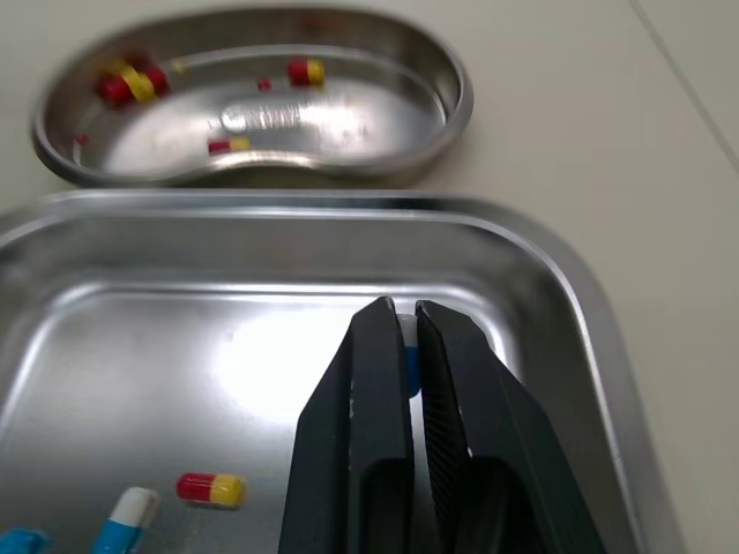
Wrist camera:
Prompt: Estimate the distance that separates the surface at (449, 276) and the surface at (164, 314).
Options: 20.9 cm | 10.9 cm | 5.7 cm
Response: 10.9 cm

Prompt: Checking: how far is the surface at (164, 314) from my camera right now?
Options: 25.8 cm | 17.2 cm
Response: 17.2 cm

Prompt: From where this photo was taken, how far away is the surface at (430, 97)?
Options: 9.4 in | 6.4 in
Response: 9.4 in

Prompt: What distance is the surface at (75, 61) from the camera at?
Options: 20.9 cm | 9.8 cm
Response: 20.9 cm

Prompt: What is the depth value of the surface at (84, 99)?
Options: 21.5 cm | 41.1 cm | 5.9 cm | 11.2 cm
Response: 21.5 cm

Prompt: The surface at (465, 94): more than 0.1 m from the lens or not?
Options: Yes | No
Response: Yes

